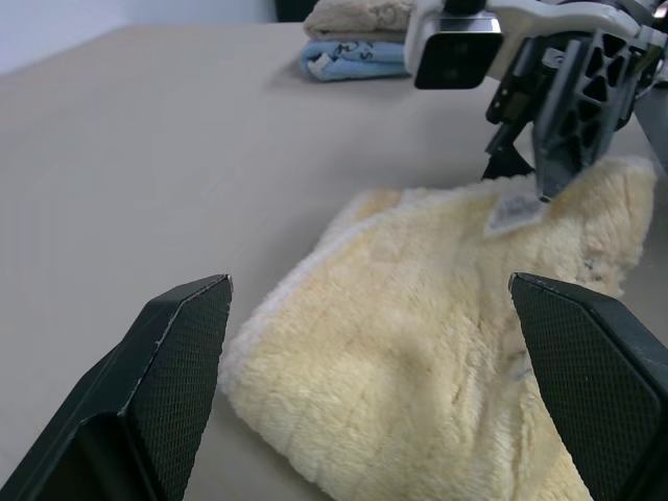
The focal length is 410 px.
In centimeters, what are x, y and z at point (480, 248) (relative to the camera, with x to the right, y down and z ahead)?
(5.9, -0.2, 16.8)

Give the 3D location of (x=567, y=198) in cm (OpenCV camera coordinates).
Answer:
(8.8, -2.1, 15.6)

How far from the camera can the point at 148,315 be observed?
72mm

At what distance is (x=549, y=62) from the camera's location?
18.9cm

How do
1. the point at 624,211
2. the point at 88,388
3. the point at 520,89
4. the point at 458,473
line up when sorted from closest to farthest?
the point at 88,388 → the point at 458,473 → the point at 624,211 → the point at 520,89

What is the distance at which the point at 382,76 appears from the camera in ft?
1.448

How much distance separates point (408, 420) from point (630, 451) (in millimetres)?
68

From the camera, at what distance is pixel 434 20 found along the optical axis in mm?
204

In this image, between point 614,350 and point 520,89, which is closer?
point 614,350

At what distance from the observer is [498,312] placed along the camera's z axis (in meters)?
0.145

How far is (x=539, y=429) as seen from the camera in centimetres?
10.9

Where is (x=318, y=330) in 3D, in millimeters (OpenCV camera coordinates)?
(-6, 27, 145)

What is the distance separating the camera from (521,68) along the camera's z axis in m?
0.201

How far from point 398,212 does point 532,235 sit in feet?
0.201

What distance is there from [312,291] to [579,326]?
9.9 centimetres

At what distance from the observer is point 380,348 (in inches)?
5.47

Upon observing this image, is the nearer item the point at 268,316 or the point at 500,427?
the point at 500,427

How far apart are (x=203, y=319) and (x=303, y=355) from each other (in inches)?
2.38

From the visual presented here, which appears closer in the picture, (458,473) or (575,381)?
(575,381)

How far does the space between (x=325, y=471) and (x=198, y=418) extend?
61mm

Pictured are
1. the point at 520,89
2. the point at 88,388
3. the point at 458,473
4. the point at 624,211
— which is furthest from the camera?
the point at 520,89

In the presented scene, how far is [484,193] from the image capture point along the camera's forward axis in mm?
189

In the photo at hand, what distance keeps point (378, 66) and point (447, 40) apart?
24.6cm
